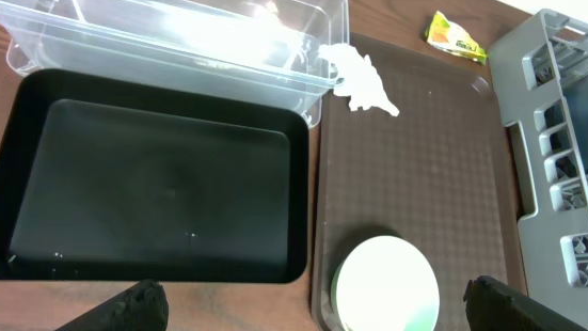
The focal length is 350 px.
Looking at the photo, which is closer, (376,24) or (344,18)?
(344,18)

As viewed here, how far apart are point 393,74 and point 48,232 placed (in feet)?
1.499

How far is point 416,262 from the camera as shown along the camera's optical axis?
367 mm

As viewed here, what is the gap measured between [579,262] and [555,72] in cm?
26.0

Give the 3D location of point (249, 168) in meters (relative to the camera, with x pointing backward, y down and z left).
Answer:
(-0.396, 0.003, 0.050)

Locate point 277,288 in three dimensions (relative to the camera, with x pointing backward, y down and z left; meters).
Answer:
(-0.364, 0.130, 0.016)

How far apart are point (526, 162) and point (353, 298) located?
33.8cm

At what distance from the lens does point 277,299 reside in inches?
14.19

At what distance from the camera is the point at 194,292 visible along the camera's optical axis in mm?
341

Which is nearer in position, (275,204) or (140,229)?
(140,229)

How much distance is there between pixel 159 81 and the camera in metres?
0.354

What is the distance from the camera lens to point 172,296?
33.5 cm

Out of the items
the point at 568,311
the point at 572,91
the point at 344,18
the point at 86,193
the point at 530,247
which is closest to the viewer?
the point at 86,193

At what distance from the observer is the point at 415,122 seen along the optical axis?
49.1 centimetres

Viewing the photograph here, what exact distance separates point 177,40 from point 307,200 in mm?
245

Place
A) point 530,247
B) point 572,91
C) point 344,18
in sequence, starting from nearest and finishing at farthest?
point 344,18, point 530,247, point 572,91

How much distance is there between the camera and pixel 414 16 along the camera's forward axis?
565 mm

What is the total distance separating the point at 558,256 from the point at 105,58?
0.567 metres

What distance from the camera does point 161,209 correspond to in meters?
0.355

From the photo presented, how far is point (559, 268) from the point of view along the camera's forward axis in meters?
0.421

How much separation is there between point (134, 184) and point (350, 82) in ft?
0.914

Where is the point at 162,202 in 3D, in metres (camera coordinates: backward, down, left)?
(-0.358, 0.037, 0.132)
